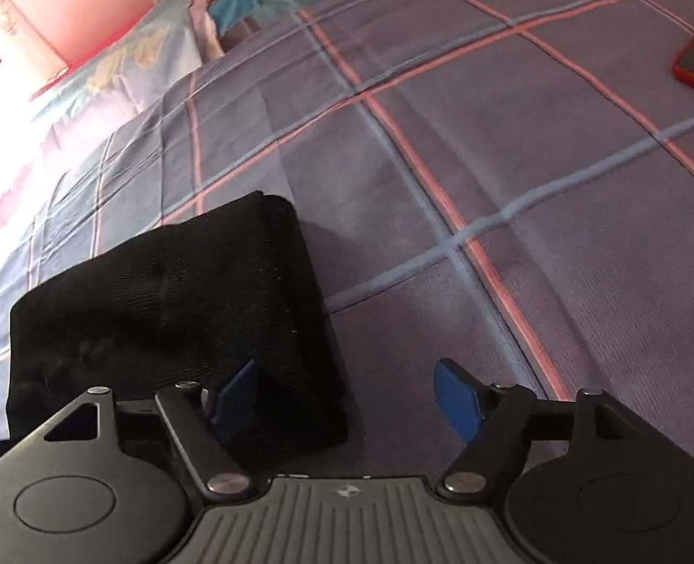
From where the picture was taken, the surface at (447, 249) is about 22.0 cm away.
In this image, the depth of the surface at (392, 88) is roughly 31.3 cm.
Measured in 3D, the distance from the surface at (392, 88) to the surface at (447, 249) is 17.4 cm.
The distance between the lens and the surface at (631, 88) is 22.6 cm.
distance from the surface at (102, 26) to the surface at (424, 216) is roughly 162.4 cm
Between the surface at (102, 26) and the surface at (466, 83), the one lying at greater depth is the surface at (102, 26).
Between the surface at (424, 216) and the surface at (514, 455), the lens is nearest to the surface at (514, 455).
